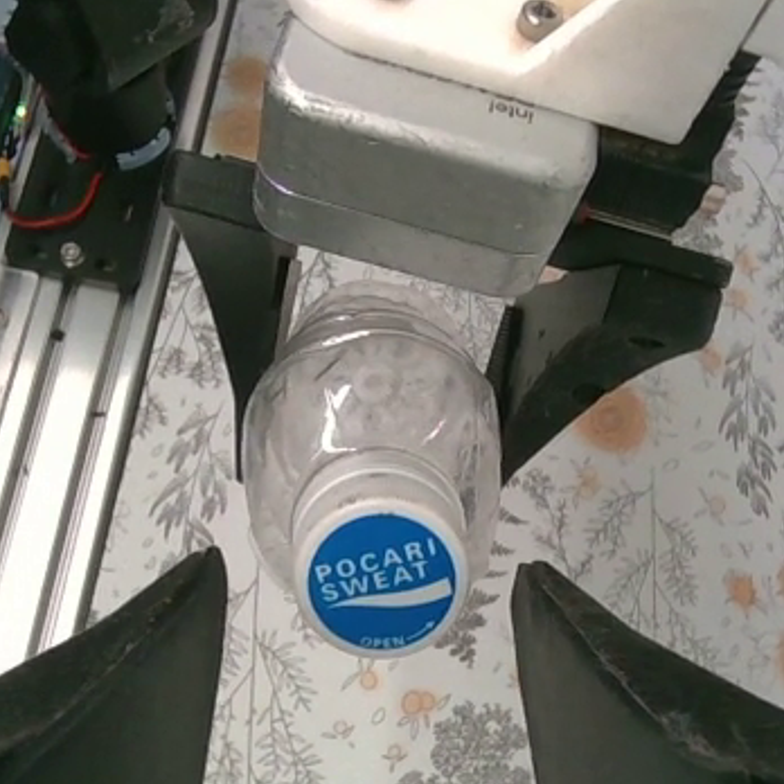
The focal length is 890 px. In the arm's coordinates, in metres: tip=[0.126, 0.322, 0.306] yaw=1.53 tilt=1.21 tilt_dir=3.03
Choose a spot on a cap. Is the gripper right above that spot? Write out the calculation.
Cap: pixel (384, 575)
Where the gripper would land: (368, 578)
Offset right in the picture: about 0.001 m
Offset up in the picture: about -0.001 m
Picture right, in the arm's axes = (cos(yaw), sin(yaw)) = (cos(1.53), sin(1.53)) = (0.041, 0.999)
Picture up, in the arm's axes = (-sin(yaw), cos(yaw)) = (-0.999, 0.041)
Move = offset right * picture right + offset up * picture up = 0.001 * (0.041, 0.999) + (-0.001) * (-0.999, 0.041) = (0.001, 0.001) m
Target = tip + move = (0.126, 0.322) + (0.001, 0.001) = (0.127, 0.323) m
Length of the move = sqrt(0.001^2 + 0.001^2) = 0.001 m
Lined up (within 0.02 m)? 0.001 < 0.02, so yes
